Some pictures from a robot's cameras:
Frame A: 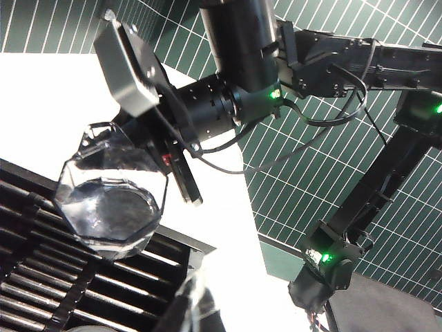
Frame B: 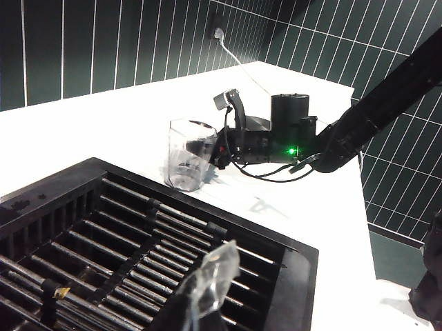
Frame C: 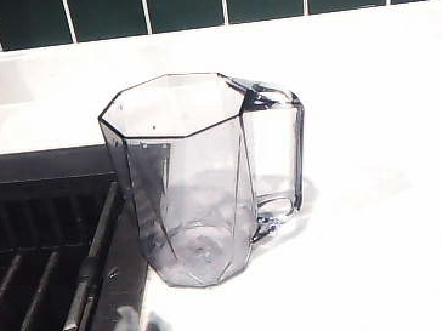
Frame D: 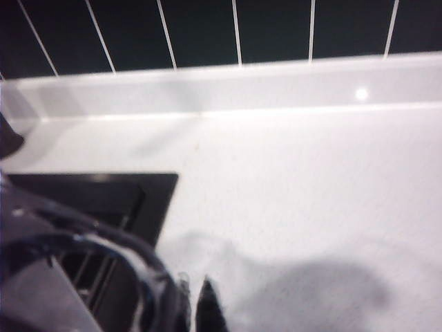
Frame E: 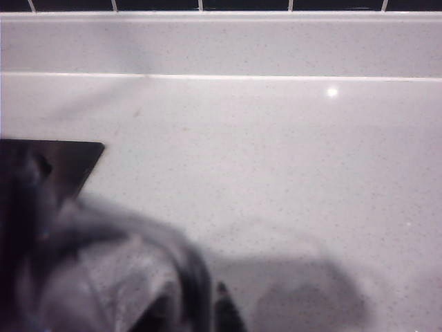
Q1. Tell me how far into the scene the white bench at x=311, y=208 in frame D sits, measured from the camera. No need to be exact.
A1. roughly 266 millimetres

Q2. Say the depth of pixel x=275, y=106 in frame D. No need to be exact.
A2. roughly 374 millimetres

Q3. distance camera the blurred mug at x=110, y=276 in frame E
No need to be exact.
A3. roughly 154 millimetres

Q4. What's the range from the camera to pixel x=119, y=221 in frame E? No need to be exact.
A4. roughly 179 millimetres

